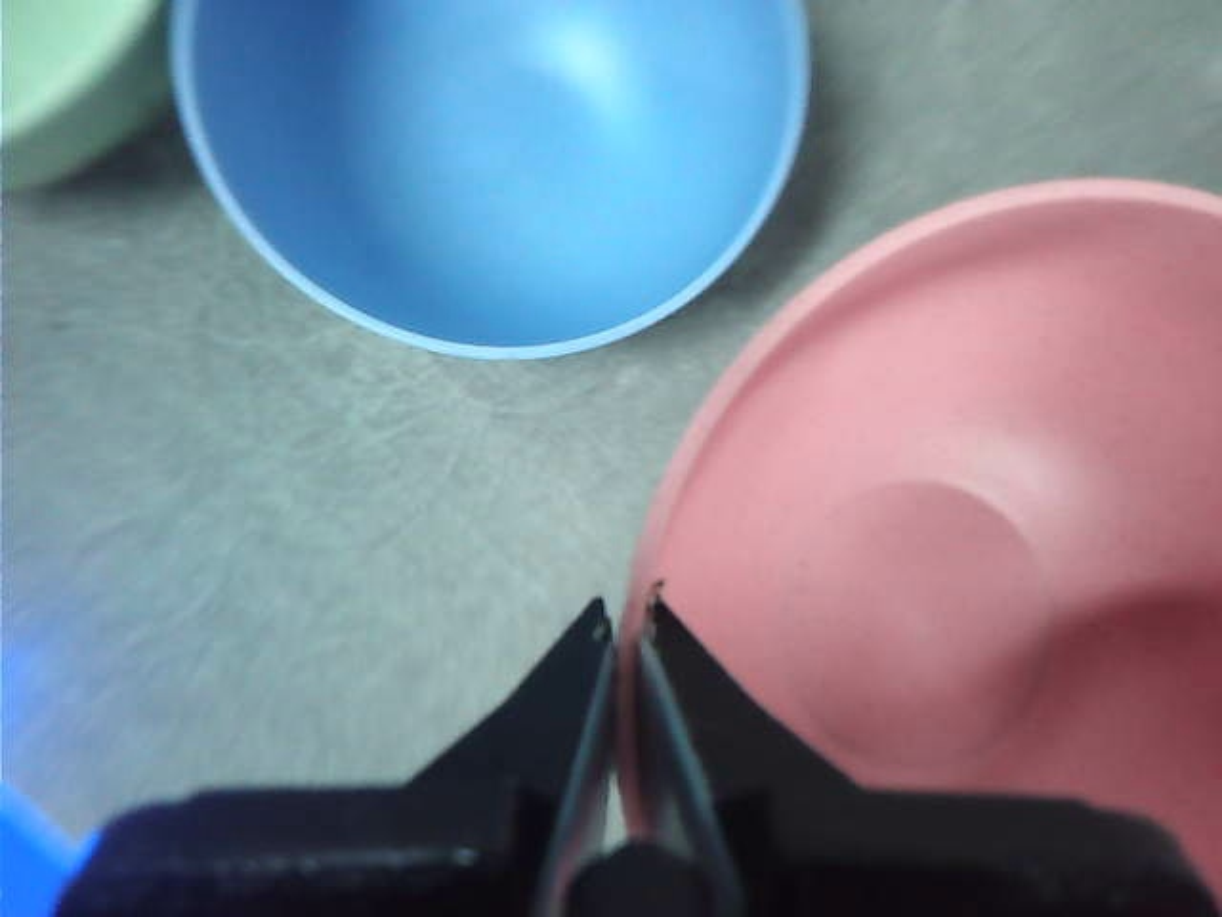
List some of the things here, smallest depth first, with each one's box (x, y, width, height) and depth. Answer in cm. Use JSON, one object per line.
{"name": "green bowl", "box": [0, 0, 168, 189], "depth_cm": 19.6}
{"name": "bright blue object", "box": [172, 0, 638, 357], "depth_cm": 27.2}

